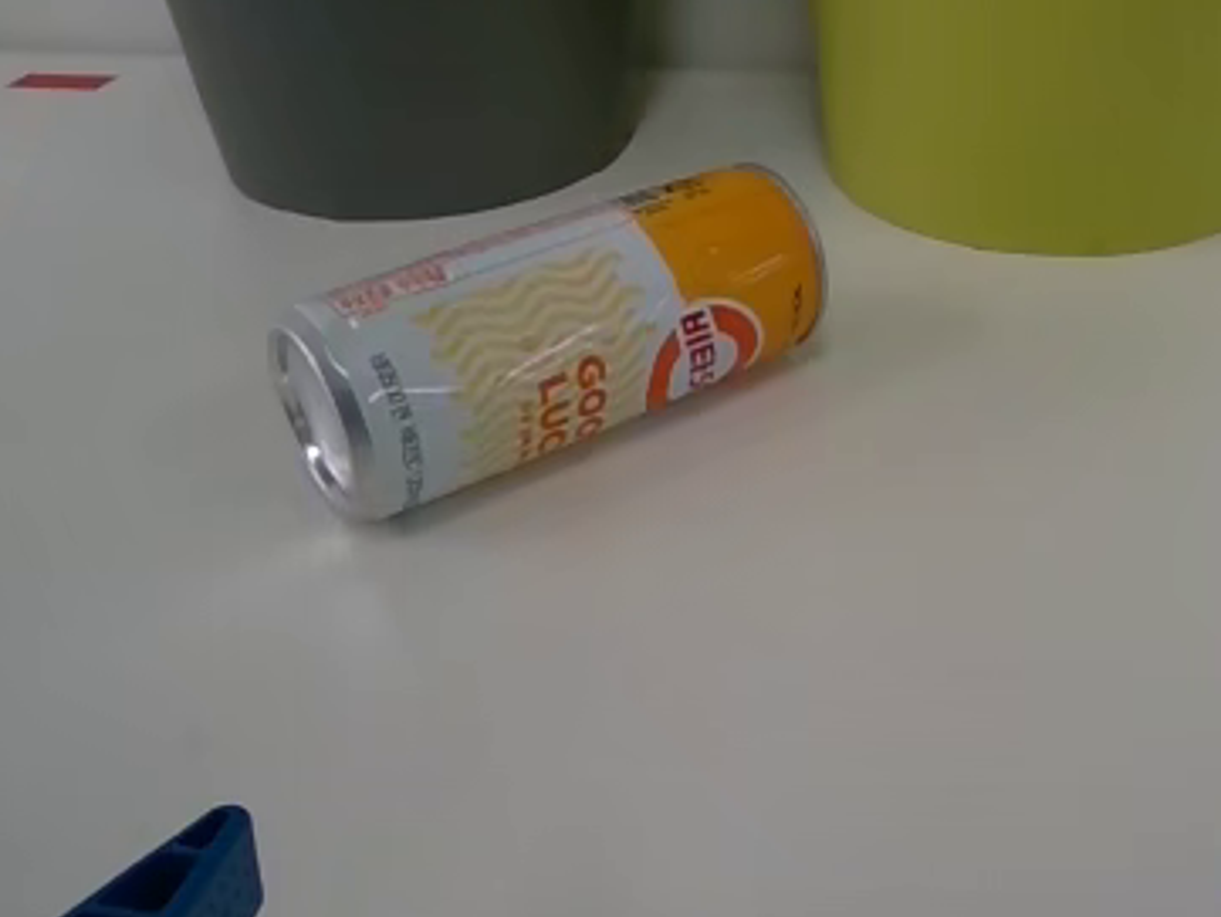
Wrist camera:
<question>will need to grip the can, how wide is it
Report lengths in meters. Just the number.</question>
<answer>0.054</answer>
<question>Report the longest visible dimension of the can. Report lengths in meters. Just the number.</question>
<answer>0.140</answer>
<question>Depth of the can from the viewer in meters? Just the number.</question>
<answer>0.307</answer>
